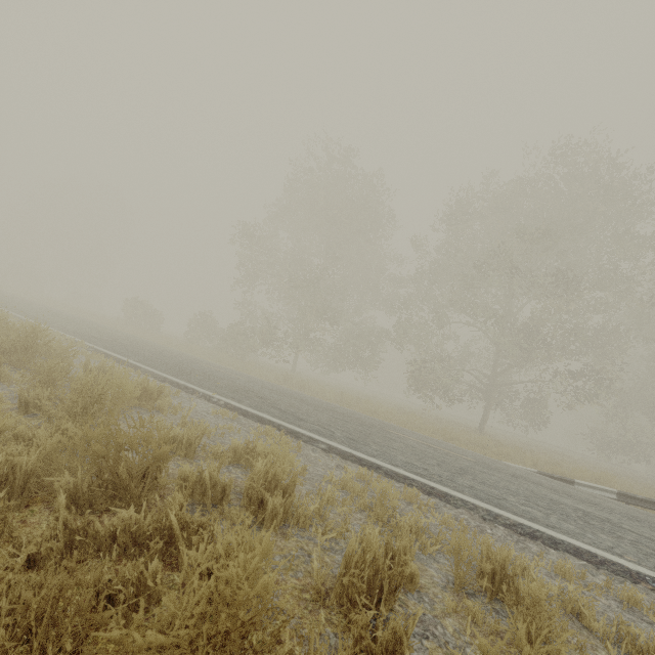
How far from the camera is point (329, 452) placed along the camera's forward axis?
5.53 m

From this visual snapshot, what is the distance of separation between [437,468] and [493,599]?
11.6 feet

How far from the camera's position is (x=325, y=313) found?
2189 cm

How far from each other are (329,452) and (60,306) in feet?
104

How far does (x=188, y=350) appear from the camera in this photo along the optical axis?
2036 cm

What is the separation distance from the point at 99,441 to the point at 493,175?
2729cm

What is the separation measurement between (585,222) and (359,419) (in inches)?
739

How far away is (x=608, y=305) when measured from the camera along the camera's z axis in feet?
59.3

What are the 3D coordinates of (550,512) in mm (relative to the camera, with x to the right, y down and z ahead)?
(3513, 2915, 5168)

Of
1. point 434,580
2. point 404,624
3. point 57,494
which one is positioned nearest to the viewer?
point 404,624

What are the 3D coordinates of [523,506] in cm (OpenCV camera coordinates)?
(306, 278, 511)

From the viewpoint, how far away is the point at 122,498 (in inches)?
98.3

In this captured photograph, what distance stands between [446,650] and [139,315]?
103 feet

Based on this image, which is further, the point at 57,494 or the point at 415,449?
the point at 415,449

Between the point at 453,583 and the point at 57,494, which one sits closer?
the point at 57,494

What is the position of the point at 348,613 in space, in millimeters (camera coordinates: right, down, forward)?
(121, 1650, 1889)

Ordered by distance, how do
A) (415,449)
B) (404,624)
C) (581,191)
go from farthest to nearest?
(581,191), (415,449), (404,624)

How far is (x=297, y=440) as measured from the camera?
5.78 m

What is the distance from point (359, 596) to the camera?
192 cm

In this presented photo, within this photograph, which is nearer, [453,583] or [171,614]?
[171,614]

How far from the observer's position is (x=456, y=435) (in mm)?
14008

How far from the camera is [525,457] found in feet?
42.5

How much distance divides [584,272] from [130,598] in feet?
66.3
